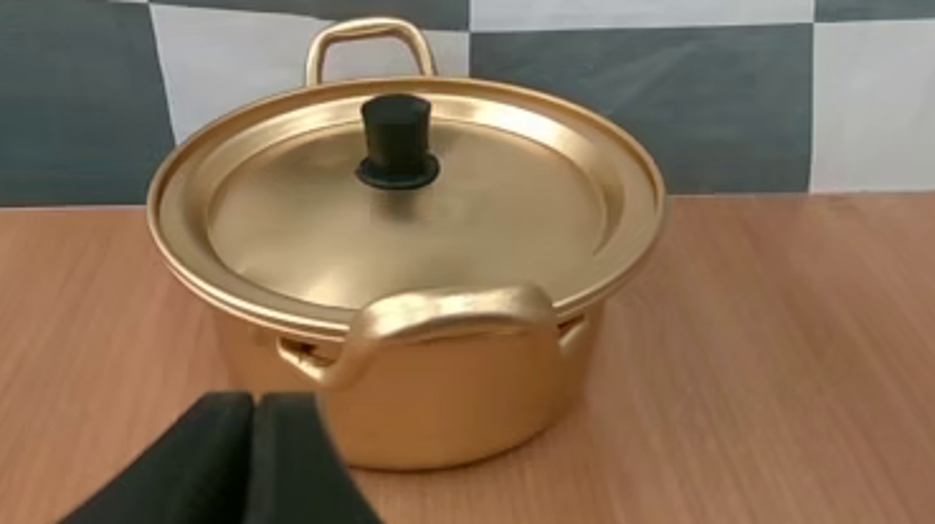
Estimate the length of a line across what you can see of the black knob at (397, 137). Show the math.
Actual size ~ 3.1 cm
Edges: (397, 94), (397, 188)
Size in the image = 188 - 94 = 94 px
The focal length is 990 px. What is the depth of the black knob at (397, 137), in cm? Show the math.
Depth = focal length * actual size / size in the image = 990 * 3.1 / 94 = 32.6 cm
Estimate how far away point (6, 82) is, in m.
0.53
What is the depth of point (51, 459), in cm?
32.4
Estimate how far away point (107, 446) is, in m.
0.33
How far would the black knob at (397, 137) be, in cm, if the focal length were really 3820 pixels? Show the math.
Depth = focal length * actual size / size in the image = 3820 * 3.1 / 94 = 126.0 cm
